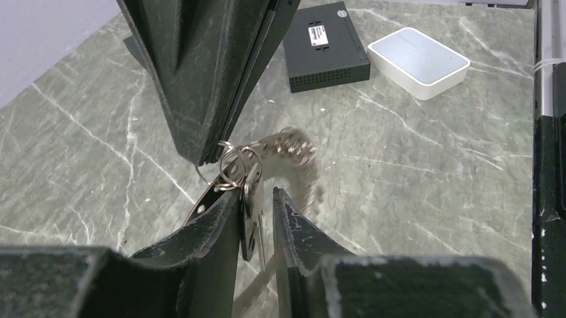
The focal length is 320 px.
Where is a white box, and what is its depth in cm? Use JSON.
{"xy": [425, 67], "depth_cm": 36.9}
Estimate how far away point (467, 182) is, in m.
0.296
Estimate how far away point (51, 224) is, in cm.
34.9
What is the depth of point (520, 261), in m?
0.248
